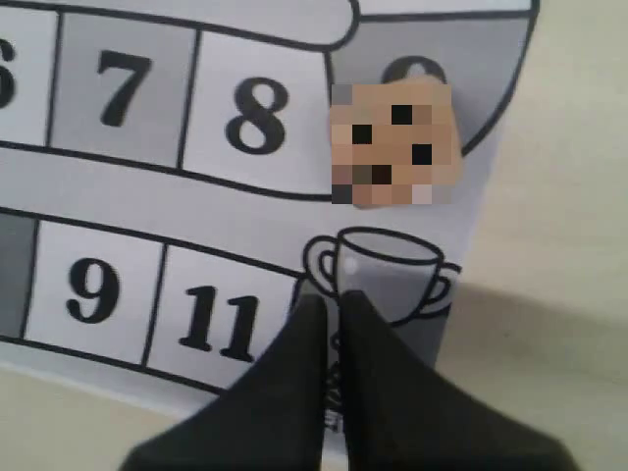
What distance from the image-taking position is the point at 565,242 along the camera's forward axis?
141 mm

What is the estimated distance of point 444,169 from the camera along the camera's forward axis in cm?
11.7

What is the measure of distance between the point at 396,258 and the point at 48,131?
0.400 feet

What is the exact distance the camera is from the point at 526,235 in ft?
0.468

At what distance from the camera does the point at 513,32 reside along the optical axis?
135 mm

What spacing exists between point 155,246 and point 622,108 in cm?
14.6

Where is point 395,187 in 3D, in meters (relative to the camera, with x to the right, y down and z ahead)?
(0.020, -0.007, 0.118)

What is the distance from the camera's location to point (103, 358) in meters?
0.172

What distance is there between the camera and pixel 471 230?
0.145 m

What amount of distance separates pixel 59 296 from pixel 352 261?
104mm

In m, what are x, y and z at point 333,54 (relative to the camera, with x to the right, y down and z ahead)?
(0.006, -0.048, 0.144)

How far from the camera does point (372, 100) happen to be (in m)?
0.118

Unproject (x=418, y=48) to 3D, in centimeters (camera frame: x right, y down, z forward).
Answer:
(3.0, -4.8, 14.0)

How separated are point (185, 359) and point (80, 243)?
0.175ft

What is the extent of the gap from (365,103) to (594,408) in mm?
116

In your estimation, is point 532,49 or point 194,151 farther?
point 194,151

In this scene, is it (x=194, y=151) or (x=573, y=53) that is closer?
(x=573, y=53)

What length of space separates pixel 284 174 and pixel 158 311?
0.065 meters

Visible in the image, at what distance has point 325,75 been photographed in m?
0.145

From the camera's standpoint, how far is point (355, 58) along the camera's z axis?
0.143 meters
